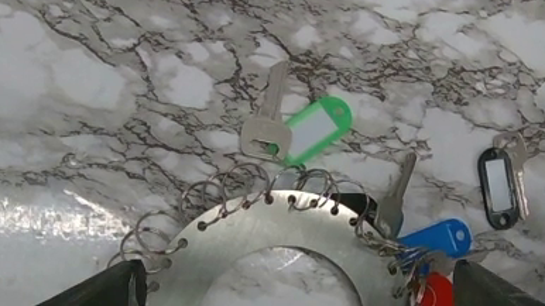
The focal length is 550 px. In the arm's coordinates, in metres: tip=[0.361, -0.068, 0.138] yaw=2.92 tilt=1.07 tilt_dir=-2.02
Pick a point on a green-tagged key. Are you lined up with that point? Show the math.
Green-tagged key: at (326, 117)
Spot straight below the gripper: (211, 281)
Error right in the image ~ 0.056 m
Error up in the image ~ 0.084 m
Image right, in the arm's axes = (cos(yaw), sin(yaw)) = (cos(2.92), sin(2.92)) = (-0.976, 0.220)
Image up, in the arm's axes = (-sin(yaw), cos(yaw)) = (-0.220, -0.976)
Move = error right * image right + error up * image up = 0.056 * (-0.976, 0.220) + 0.084 * (-0.220, -0.976) = (-0.073, -0.070) m
New position = tip + move = (0.361, -0.068) + (-0.073, -0.070) = (0.288, -0.138) m
Length of the move = sqrt((-0.073)**2 + (-0.070)**2) = 0.101 m
Lined up (within 0.02 m)? 0.101 >= 0.02, so no
